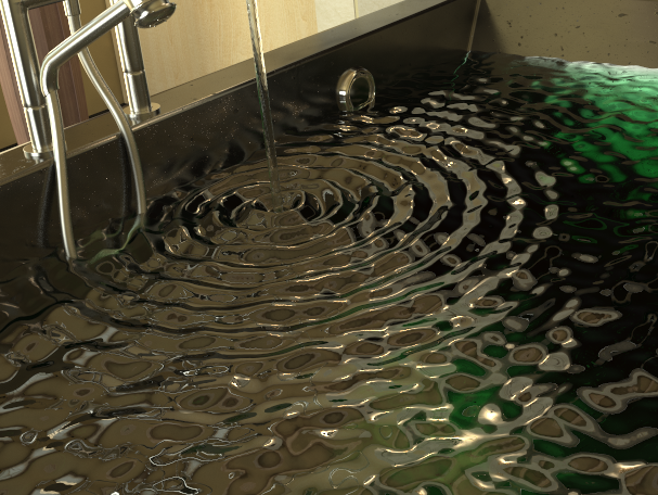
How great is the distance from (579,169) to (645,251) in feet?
0.85

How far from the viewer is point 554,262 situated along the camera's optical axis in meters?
1.09

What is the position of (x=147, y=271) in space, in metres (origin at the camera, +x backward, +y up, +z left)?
(-1.18, -0.03, 0.22)

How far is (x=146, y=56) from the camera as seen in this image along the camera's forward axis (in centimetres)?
388

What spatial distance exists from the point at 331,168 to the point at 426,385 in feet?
1.86

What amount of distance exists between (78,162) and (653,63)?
3.44 feet

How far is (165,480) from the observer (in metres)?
0.82

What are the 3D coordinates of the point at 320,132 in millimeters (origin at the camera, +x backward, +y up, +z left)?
(-1555, 186, 14)

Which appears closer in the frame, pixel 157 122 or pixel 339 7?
pixel 157 122

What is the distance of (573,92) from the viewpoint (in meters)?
1.62

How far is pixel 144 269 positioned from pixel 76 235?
14 cm

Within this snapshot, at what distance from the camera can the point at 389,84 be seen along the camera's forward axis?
175 cm

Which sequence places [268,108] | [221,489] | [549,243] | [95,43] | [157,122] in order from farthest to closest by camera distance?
[95,43] > [157,122] > [268,108] > [549,243] > [221,489]

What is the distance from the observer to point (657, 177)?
1276mm

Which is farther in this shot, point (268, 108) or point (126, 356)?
point (268, 108)

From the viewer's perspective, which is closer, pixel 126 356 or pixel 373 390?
pixel 373 390

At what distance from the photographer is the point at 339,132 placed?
1.56 m

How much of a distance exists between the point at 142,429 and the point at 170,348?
139mm

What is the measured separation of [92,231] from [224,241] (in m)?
0.19

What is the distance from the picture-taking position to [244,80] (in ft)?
4.82

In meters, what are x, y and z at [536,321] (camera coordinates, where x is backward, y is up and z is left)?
(-0.98, -0.08, -0.21)

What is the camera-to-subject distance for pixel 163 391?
927 millimetres

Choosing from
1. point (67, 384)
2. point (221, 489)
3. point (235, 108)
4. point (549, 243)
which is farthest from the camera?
point (235, 108)
